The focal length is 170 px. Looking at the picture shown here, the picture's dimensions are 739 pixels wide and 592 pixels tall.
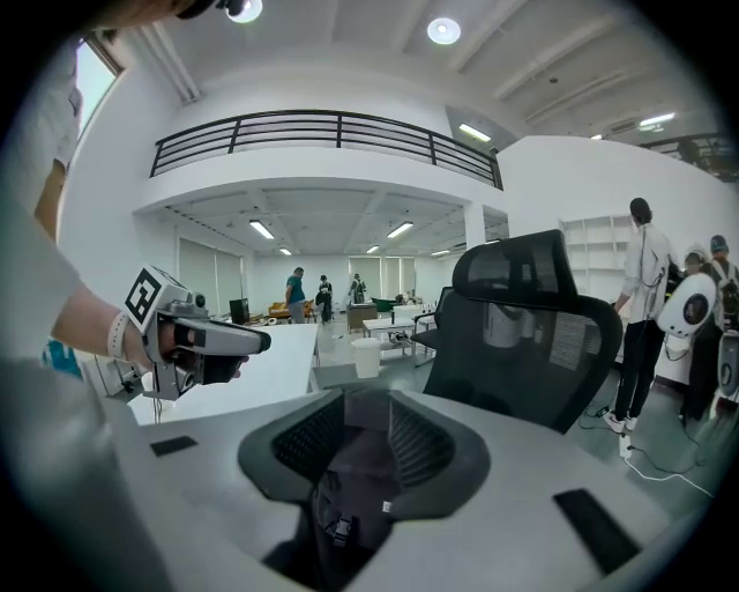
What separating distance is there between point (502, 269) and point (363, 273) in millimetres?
4866

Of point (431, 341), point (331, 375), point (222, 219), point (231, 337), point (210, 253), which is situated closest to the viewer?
point (231, 337)

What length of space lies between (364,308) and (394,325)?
2303mm

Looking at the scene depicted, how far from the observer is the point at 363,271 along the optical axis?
513.1cm

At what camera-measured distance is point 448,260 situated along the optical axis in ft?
17.643

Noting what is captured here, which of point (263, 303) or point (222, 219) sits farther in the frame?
point (263, 303)

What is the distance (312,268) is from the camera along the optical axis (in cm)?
517.7

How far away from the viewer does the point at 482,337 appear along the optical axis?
0.422 meters

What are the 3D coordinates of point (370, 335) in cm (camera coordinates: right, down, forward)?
(-0.2, 42.0, 217.3)

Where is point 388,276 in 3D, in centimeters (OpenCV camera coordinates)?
(55.5, -77.8, 519.4)

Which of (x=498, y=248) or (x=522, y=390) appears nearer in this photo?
(x=522, y=390)

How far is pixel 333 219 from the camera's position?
360.4 centimetres

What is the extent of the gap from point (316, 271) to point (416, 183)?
12.969ft

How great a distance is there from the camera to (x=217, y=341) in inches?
5.62

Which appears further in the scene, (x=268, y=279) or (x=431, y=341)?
(x=268, y=279)

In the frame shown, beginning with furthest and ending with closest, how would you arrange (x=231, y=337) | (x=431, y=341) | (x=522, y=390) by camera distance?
(x=431, y=341)
(x=522, y=390)
(x=231, y=337)

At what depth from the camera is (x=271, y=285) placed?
5.045 meters

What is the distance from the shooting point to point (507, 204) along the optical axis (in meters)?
2.439

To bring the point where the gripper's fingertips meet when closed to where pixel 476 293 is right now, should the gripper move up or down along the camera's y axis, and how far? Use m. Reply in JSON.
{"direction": "up", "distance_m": 0.081}

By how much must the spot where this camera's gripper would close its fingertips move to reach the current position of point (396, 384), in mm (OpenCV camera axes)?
(278, 784, 1571)

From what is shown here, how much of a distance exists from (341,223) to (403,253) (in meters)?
2.145

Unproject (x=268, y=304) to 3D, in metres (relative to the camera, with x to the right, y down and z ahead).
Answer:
(-3.271, 0.062, 5.131)

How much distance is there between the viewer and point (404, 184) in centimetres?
200.9

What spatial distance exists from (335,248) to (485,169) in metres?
4.111

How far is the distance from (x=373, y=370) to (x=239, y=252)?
5.521m

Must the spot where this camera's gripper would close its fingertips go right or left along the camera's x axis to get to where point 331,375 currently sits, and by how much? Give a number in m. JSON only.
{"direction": "left", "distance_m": 0.455}

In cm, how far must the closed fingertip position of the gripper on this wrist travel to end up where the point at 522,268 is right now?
43.5
